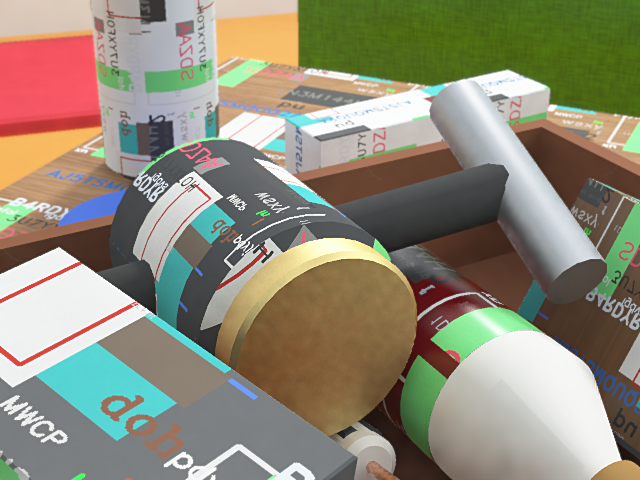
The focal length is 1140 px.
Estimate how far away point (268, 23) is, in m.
3.838
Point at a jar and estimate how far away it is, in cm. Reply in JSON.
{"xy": [269, 279], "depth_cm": 38.6}
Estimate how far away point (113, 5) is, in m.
0.670
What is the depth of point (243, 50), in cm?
357.3
